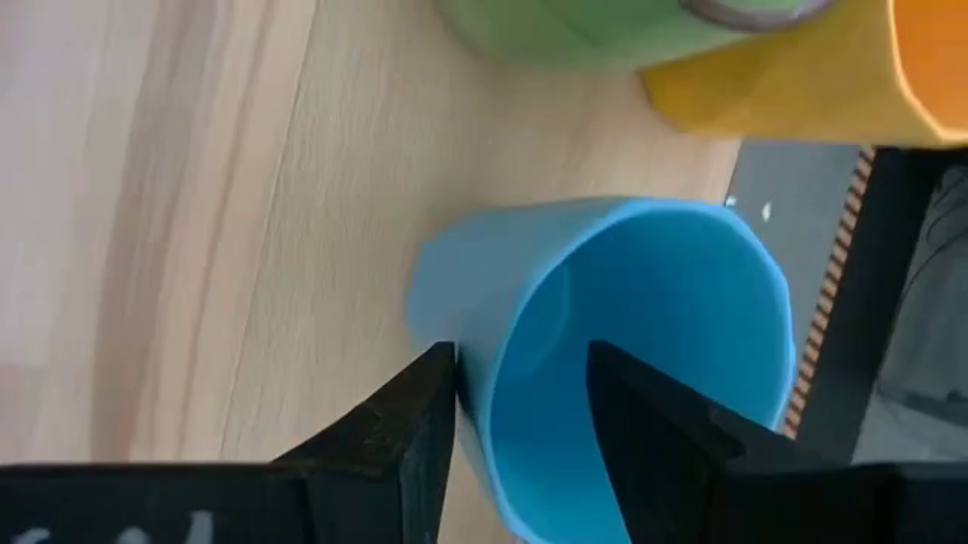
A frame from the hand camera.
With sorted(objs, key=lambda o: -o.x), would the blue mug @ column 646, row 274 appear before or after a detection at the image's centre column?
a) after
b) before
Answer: b) before
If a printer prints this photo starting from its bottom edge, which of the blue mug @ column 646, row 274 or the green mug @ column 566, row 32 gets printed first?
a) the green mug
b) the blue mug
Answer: b) the blue mug
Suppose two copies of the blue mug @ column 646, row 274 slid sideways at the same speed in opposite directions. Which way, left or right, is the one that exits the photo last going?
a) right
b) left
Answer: b) left
